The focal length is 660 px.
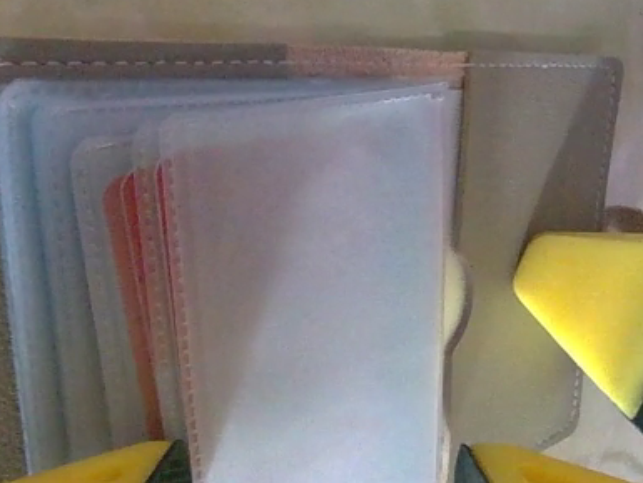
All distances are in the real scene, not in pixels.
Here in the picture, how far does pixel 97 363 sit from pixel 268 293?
26 millimetres

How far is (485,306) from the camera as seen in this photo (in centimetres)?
15.1

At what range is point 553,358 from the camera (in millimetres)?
179

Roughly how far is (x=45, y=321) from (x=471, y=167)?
0.288ft

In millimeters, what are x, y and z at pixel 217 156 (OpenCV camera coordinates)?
(-14, -11, 87)

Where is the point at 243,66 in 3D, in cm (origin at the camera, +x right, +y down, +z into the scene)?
(-1.3, -2.8, 10.4)

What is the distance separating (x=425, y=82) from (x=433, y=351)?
0.171 ft

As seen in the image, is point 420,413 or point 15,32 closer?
point 15,32

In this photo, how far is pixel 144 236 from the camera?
3.39 inches

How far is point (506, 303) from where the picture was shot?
0.514 feet

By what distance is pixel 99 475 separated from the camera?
0.256 feet

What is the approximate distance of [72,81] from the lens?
3.45 inches

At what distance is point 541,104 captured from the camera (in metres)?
0.150

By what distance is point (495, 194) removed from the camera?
144mm

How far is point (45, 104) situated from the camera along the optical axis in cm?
8.4

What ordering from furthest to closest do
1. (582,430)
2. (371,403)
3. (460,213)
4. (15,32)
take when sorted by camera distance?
(582,430), (460,213), (371,403), (15,32)

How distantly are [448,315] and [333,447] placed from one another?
4.2 cm

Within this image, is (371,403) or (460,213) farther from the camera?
(460,213)

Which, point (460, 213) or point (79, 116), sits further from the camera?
point (460, 213)

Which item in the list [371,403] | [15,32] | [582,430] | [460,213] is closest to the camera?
[15,32]

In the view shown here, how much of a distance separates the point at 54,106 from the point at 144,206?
0.018m

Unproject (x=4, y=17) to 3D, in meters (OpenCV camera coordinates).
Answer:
(-0.040, -0.028, 0.082)

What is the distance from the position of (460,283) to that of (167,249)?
0.241ft
